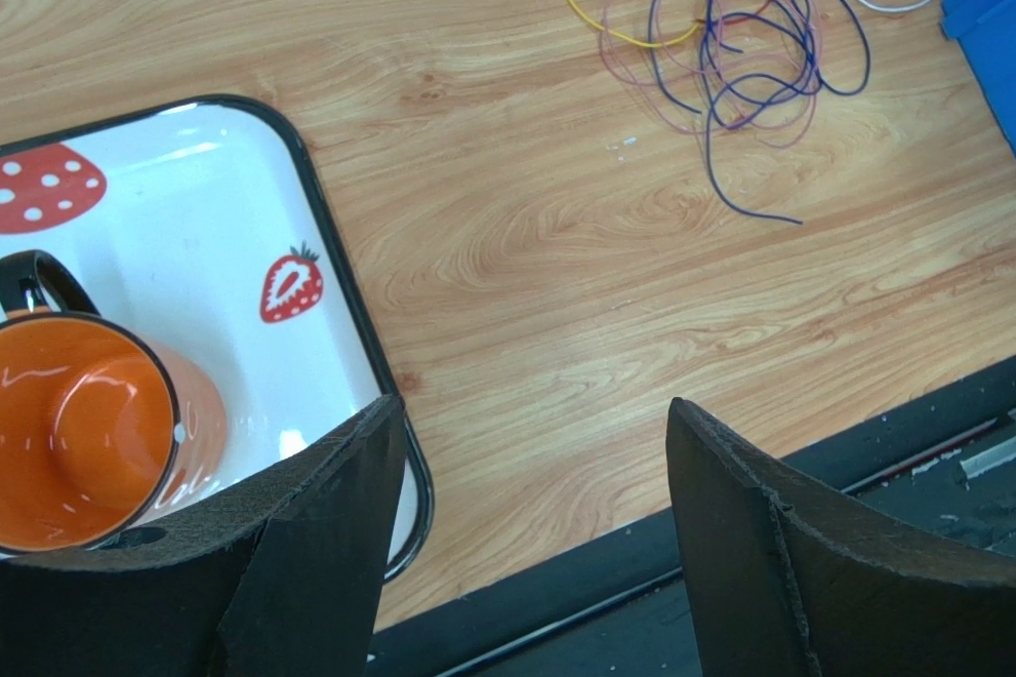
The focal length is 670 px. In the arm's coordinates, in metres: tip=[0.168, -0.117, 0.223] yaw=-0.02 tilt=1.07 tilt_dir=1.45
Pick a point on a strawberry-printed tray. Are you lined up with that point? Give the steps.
Strawberry-printed tray: at (167, 198)
Going straight down, the gripper lands at: (458, 438)
Gap right in the image: about -0.156 m
Gap up in the image: about 0.119 m
Image right, in the arm's axes = (cos(yaw), sin(yaw)) = (cos(-0.02), sin(-0.02)) = (1.000, -0.020)
Image up, in the arm's axes = (-sin(yaw), cos(yaw)) = (0.020, 1.000)
Move = gap right * image right + gap up * image up = -0.156 * (1.000, -0.020) + 0.119 * (0.020, 1.000) = (-0.154, 0.122) m
Goal = tip + move = (0.168, -0.117) + (-0.154, 0.122) = (0.014, 0.005) m
Length of the move = sqrt((-0.154)^2 + 0.122^2) = 0.196 m
Lined up (within 0.02 m)? 0.196 >= 0.02, so no
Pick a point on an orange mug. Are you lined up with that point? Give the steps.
Orange mug: at (67, 444)
Going straight down, the gripper lands at: (458, 438)
Gap right in the image: about -0.185 m
Gap up in the image: about -0.008 m
Image right, in the arm's axes = (cos(yaw), sin(yaw)) = (cos(-0.02), sin(-0.02)) = (1.000, -0.020)
Image up, in the arm's axes = (-sin(yaw), cos(yaw)) = (0.020, 1.000)
Move = gap right * image right + gap up * image up = -0.185 * (1.000, -0.020) + (-0.008) * (0.020, 1.000) = (-0.185, -0.004) m
Goal = tip + move = (0.168, -0.117) + (-0.185, -0.004) = (-0.017, -0.121) m
Length of the move = sqrt((-0.185)^2 + (-0.004)^2) = 0.185 m
Lined up (within 0.02 m)? 0.185 >= 0.02, so no
